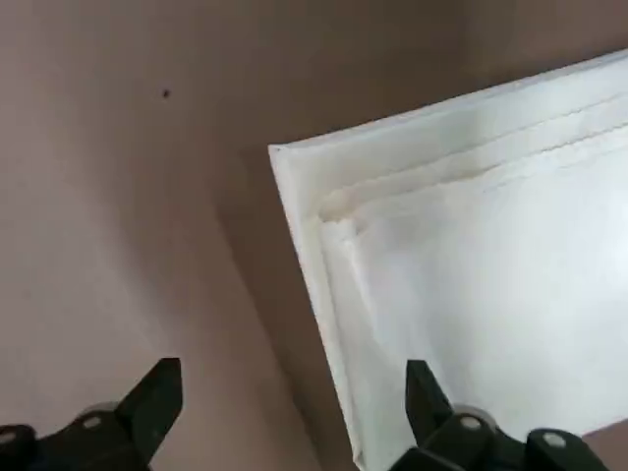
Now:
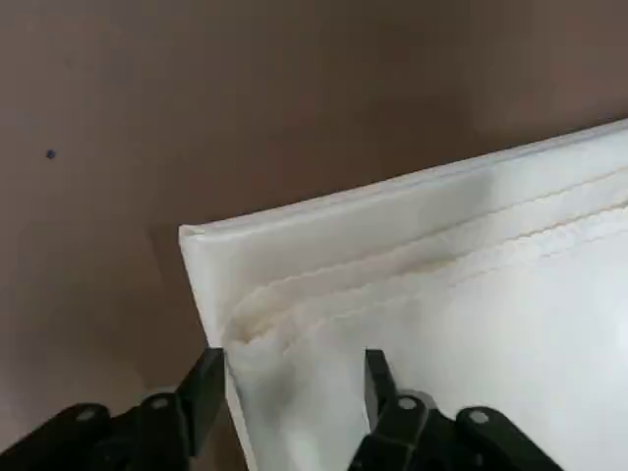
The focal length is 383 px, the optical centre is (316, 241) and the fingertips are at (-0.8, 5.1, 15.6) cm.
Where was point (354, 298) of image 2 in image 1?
[408, 199]
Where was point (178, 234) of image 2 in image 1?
[267, 152]
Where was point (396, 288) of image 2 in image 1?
[442, 192]
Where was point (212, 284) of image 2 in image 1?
[296, 190]
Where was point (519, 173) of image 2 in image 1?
[539, 97]
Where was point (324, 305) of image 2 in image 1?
[385, 205]
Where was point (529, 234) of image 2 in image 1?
[551, 148]
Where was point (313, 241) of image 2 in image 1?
[374, 155]
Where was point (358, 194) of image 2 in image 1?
[409, 116]
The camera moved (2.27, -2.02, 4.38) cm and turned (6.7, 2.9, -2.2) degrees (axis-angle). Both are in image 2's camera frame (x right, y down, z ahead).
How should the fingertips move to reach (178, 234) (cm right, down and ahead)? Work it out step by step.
Same point in image 1: (267, 152)
Lens distortion: small
With the camera's turn undone = (267, 152) rotated by (-6.7, -2.9, 2.2) degrees = (251, 196)
Shift in x = 251 − 178 = 73 px
Pixels from centre = 251 − 316 = -65 px
Depth = (focal length × move right − pixels from centre × move ahead) ÷ shift = (383 × 2.27 − (-65) × 4.38) ÷ 73 = (869.41 − (-284.7)) ÷ 73 = 1154.11 ÷ 73 = 15.8 cm
Right of the camera = (x − centre x) × depth ÷ focal length = (178 − 316) × 15.8 ÷ 383 = -5.7 cm
Down from the camera = (y − centre y) × depth ÷ focal length = (234 − 241) × 15.8 ÷ 383 = -0.3 cm
From the fingertips = (right, down, depth) − fingertips = (-5.7, -0.3, 15.8) − (-0.8, 5.1, 15.6) = (-4.9, -5.4, 0.2) cm
Would the fingertips close on that exact spot? no
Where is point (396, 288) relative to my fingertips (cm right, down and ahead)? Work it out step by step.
Same point in image 1: (442, 192)
Lens distortion: small
With the camera's turn undone = (442, 192) rotated by (-6.7, -2.9, 2.2) degrees = (421, 242)
Shift in y = 242 − 288 = -46 px
Pixels from centre = 242 − 241 = 1 px
Depth = (focal length × move down − pixels from centre × move ahead) ÷ shift = (383 × (-2.02) − 1 × 4.38) ÷ (-46) = (-773.66 − 4.38) ÷ (-46) = -778.04 ÷ (-46) = 16.9 cm
Right of the camera = (x − centre x) × depth ÷ focal length = (396 − 316) × 16.9 ÷ 383 = 3.5 cm
Down from the camera = (y − centre y) × depth ÷ focal length = (288 − 241) × 16.9 ÷ 383 = 2.1 cm
From the fingertips = (right, down, depth) − fingertips = (3.5, 2.1, 16.9) − (-0.8, 5.1, 15.6) = (4.3, -3.0, 1.3) cm
Would the fingertips close on that exact spot? no
